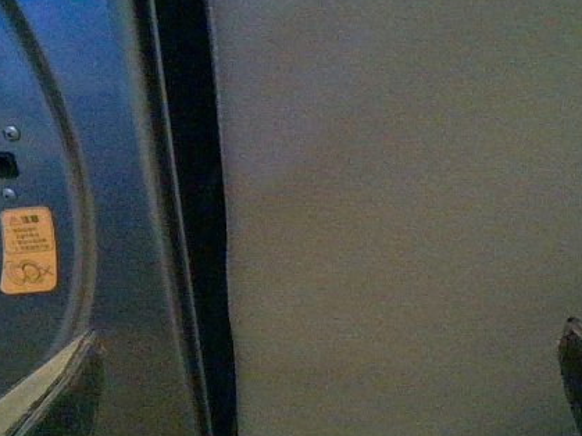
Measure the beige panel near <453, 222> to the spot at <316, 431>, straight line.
Looks like 8.2 inches.
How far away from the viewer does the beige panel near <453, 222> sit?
I'd say 12.3 inches.
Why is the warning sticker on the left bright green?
The sticker isn't green; it's orange.
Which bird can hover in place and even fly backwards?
The hummingbird.
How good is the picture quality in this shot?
Dim, grainy and slightly blurry.
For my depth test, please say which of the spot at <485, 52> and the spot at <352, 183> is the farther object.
The spot at <352, 183> lies farther out.
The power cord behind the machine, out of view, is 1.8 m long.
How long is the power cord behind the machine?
The power cord is 1.8 m long.
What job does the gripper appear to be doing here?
It isn't clear, but the gripper seems to be close to a large plain surface and a metallic panel with a warning label.
